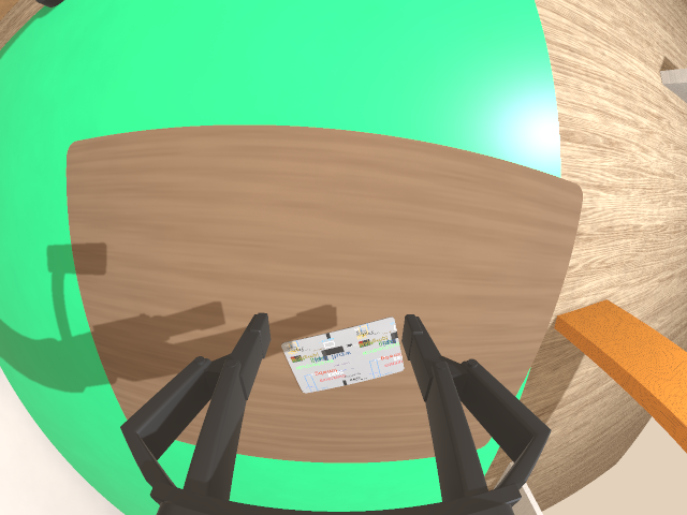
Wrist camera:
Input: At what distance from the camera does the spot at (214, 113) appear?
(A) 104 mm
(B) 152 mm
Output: B
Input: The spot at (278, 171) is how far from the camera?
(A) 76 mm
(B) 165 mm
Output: B
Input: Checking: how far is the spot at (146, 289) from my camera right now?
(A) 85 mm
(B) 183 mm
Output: B
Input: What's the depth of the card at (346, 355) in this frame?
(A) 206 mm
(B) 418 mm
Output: A
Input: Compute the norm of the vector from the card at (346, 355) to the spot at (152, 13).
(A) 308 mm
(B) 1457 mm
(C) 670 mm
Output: A
